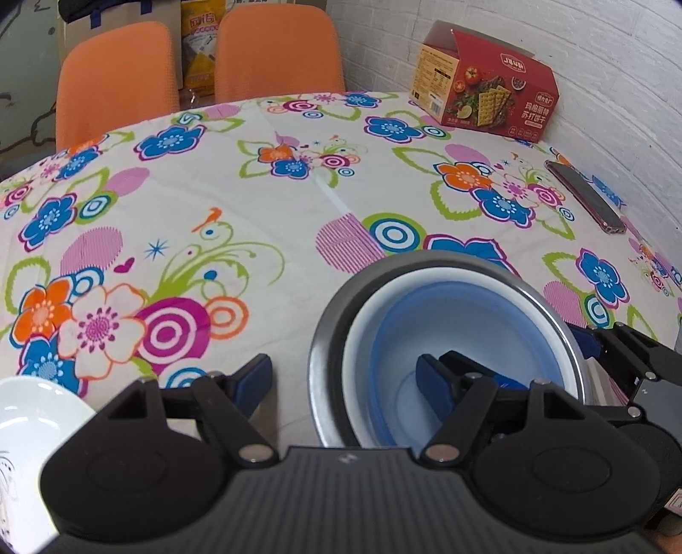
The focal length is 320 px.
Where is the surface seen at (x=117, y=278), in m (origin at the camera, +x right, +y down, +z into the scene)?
(-0.164, -0.003, 0.177)

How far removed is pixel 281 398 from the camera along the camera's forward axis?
0.152 m

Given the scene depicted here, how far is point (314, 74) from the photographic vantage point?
2.496 ft

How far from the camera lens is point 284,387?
156mm

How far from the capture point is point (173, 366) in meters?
0.150

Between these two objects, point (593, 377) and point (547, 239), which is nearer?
point (593, 377)

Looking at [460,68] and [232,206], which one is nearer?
[232,206]

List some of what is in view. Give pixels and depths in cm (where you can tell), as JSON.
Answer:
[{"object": "phone", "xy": [586, 196], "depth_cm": 36.1}, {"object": "desk", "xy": [255, 191], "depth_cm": 25.4}, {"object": "red cracker box", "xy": [486, 85], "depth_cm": 37.6}, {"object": "blue bowl", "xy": [448, 323], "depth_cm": 14.5}, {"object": "white bowl", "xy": [375, 307], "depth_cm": 13.3}, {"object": "white dish", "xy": [30, 426]}]

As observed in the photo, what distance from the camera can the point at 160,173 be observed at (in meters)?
0.258

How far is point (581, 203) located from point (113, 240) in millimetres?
548

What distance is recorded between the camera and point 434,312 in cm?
14.2

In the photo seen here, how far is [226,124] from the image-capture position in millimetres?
336

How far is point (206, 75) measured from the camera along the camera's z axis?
867 millimetres

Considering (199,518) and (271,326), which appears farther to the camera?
(271,326)

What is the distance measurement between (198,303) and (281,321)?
5.4 cm

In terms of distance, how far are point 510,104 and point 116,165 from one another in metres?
0.560

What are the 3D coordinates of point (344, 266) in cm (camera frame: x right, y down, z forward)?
(-0.5, -1.1, 21.5)

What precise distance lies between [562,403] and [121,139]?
478mm
